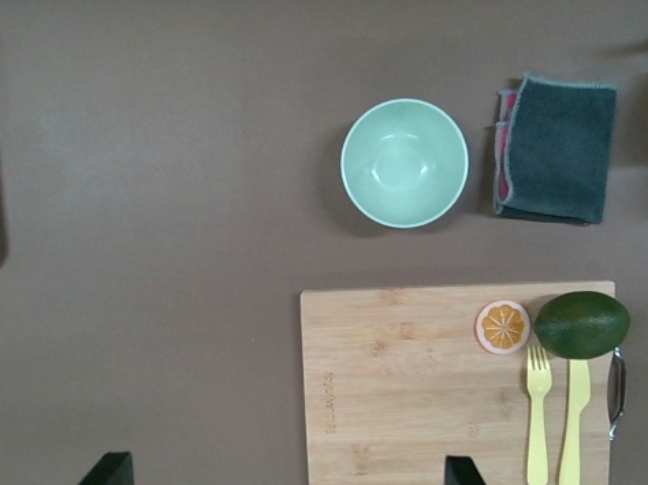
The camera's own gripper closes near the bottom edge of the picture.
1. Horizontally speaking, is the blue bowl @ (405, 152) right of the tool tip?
yep
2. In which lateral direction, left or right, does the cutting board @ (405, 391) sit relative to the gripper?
right
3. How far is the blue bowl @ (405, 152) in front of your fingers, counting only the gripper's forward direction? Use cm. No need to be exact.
39 centimeters
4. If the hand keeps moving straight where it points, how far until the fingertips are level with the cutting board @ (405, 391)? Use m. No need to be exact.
0.39 meters
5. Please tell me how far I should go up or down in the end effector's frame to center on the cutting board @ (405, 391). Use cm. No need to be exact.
11 centimeters down
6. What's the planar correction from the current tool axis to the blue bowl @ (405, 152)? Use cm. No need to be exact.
9 centimeters right, 14 centimeters up
